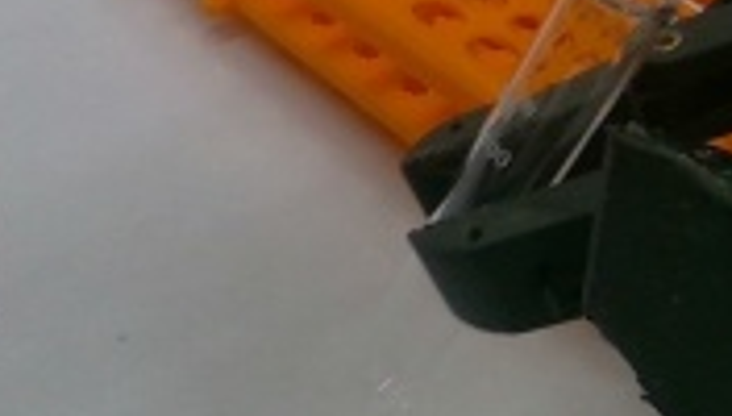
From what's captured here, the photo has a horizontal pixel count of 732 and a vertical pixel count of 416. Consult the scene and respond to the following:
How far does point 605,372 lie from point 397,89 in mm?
108

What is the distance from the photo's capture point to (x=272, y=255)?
274 millimetres

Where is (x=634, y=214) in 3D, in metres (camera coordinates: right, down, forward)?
(0.026, 0.000, 0.098)

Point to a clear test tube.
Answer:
(563,68)

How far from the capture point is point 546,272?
0.477 ft

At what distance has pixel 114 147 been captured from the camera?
11.34 inches

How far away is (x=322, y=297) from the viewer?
26.8 cm

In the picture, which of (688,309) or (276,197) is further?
(276,197)

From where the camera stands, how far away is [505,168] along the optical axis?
15.3 centimetres

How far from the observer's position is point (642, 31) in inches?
5.19

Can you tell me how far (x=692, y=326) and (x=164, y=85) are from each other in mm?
252

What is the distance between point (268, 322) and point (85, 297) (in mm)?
52

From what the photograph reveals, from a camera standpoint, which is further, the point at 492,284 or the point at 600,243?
the point at 492,284

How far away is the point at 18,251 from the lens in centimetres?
25.2

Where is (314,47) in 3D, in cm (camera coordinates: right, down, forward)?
(-1.9, -5.6, 31.5)

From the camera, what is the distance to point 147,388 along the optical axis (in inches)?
9.21

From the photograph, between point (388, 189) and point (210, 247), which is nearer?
point (210, 247)
